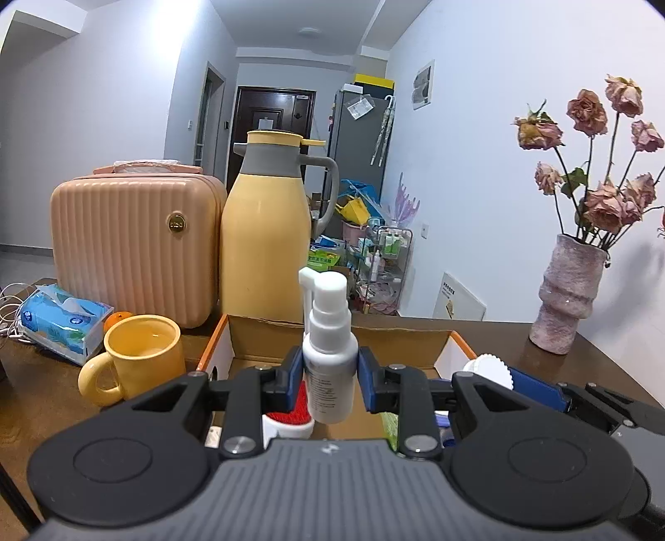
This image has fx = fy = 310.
Dragging both straight at the camera, does the yellow thermos jug reach it before the white spray bottle at (330, 357)?
no
In a depth map coloured red for near and blue for far, would the yellow thermos jug be bluer than the yellow mug?
yes
To stack the yellow thermos jug on top of the yellow mug, which way across the picture must the yellow thermos jug be moved, left or right?
left
From the camera's view, is the claim 'the yellow thermos jug is not left of the yellow mug' mistaken?
no
